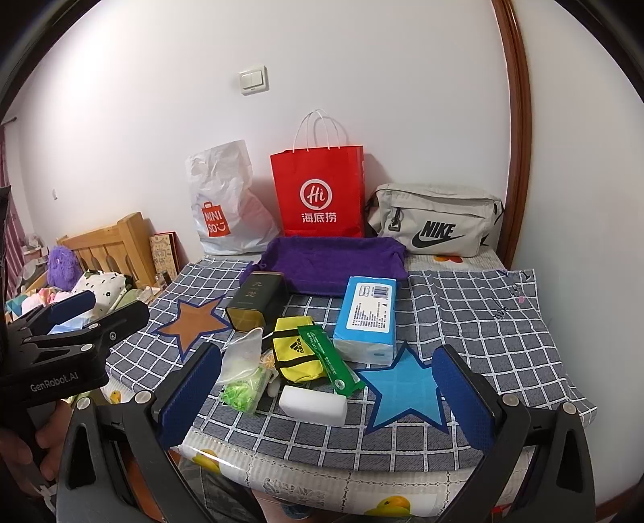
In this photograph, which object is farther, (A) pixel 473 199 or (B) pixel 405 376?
(A) pixel 473 199

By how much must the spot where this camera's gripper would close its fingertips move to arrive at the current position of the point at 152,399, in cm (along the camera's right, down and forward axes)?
(-6.0, 0.6, -6.9)

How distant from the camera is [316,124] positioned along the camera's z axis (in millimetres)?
626

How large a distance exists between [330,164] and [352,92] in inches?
9.74

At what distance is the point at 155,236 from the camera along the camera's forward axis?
89.9cm

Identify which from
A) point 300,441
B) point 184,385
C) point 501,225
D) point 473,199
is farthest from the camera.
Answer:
point 501,225

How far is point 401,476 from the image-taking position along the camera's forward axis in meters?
0.212

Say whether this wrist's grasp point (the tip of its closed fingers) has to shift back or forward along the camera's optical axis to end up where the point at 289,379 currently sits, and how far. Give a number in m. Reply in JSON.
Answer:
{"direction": "forward", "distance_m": 0.189}

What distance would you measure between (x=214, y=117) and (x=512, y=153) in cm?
96.2

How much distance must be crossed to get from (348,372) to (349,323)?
0.075 m

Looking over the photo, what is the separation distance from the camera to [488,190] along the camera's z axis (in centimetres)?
63.1

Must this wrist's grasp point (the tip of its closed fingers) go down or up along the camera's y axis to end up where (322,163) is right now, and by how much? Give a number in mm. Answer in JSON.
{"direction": "up", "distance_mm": 313}

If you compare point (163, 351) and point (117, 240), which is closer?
point (163, 351)

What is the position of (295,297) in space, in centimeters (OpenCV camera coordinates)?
(-6.6, 4.8, 52.1)

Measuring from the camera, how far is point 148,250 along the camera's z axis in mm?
917

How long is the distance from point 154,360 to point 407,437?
45.2 centimetres

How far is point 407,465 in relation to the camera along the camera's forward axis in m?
0.221

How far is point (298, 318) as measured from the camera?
381mm

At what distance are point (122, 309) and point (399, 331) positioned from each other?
0.402 m

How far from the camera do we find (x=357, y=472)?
22.6cm

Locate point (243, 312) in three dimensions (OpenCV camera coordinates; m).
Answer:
(-0.146, 0.066, 0.412)

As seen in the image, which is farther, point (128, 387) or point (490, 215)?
point (490, 215)

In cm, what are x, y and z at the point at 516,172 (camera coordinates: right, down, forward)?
(57.7, -31.2, 54.3)

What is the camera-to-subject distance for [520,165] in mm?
523

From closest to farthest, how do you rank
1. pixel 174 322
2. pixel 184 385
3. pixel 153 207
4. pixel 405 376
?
pixel 184 385
pixel 405 376
pixel 174 322
pixel 153 207

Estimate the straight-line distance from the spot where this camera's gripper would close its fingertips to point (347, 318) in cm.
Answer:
25.0

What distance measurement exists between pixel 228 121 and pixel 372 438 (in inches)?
34.78
